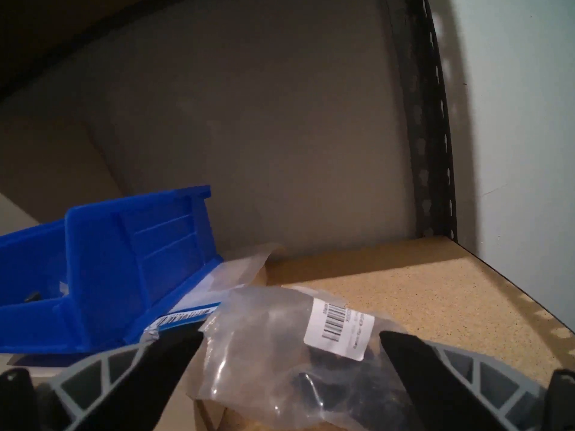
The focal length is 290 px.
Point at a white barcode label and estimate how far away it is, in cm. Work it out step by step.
Position in the image: (337, 329)
Opposite edges: (309, 320), (369, 339)
Size in the image = √((369 - 309)² + (339 - 320)²) = 63 px
Real size ≈ 2.8 cm
Depth = focal length × real size / size in the image = 290 × 2.8 / 63 = 12.9 cm
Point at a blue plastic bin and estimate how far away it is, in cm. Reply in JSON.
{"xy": [128, 257], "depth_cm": 16.6}
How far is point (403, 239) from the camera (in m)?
0.393
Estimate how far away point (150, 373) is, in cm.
8.2
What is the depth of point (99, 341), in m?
0.135
